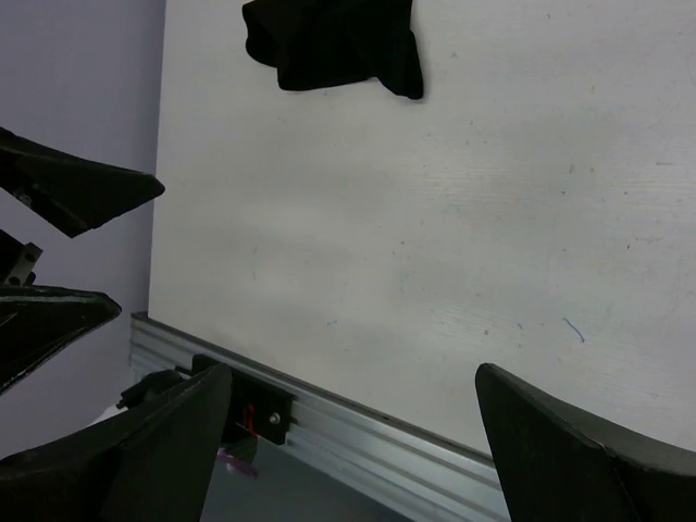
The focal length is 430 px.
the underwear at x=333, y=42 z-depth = 18.7in
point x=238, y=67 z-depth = 22.5in
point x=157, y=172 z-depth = 28.0in
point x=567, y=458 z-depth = 3.3in
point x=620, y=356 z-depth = 13.6in
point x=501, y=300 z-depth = 15.6in
